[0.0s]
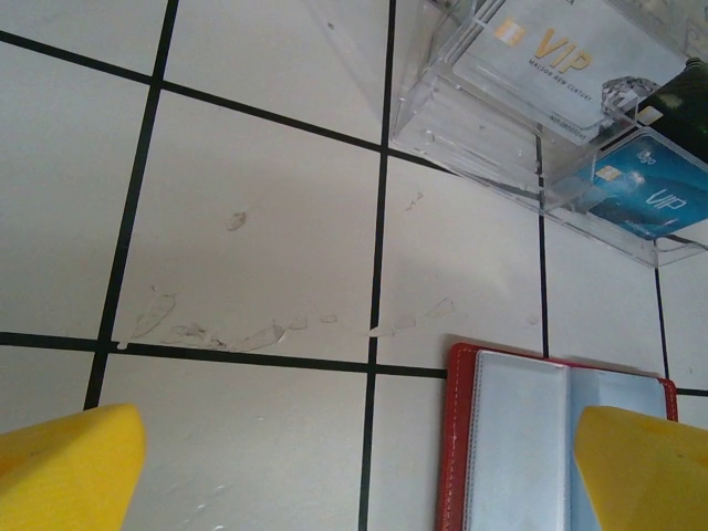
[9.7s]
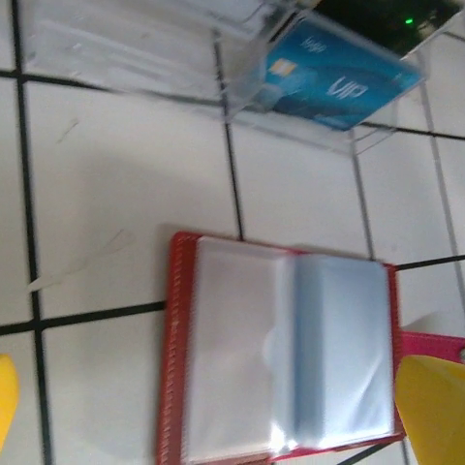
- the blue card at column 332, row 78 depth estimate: 8 inches
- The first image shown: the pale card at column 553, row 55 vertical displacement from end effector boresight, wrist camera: up by 3 inches
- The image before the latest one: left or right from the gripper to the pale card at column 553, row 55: right
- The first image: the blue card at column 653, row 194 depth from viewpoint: 9 inches
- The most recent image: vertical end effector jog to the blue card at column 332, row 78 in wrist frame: up by 2 inches
